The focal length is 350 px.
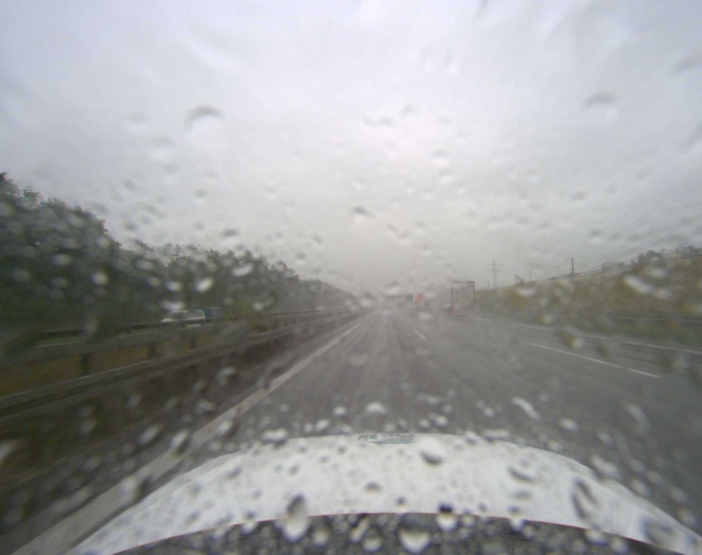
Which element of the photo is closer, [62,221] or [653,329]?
[653,329]

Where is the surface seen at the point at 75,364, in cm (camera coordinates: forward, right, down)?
(602, -445, 143)

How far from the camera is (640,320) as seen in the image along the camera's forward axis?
15.9 metres

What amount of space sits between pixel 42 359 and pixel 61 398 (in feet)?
1.61

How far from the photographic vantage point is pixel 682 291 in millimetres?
18938

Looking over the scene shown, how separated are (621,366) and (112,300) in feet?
150

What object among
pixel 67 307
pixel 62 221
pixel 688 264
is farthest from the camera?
pixel 62 221

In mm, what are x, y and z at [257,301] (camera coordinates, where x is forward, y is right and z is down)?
(11979, -3051, 852)

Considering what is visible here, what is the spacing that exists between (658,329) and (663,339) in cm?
48

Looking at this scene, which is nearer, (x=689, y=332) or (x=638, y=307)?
(x=689, y=332)

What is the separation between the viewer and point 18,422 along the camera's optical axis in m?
3.83

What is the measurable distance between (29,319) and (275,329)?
2936 cm

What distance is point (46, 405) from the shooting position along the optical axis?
4143 millimetres

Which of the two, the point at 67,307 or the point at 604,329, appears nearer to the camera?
the point at 604,329

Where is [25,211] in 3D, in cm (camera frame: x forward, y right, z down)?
(3075, -2569, -499)

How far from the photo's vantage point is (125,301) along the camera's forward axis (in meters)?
40.4

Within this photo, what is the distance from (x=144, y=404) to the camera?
5.74 meters

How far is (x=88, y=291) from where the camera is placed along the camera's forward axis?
37.4 m

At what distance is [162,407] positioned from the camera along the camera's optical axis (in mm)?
5698

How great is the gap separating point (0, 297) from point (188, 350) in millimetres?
29904

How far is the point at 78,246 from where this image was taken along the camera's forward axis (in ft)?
124

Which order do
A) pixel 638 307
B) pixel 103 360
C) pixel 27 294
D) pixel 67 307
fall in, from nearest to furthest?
pixel 103 360 → pixel 638 307 → pixel 27 294 → pixel 67 307

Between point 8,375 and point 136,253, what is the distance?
5141cm
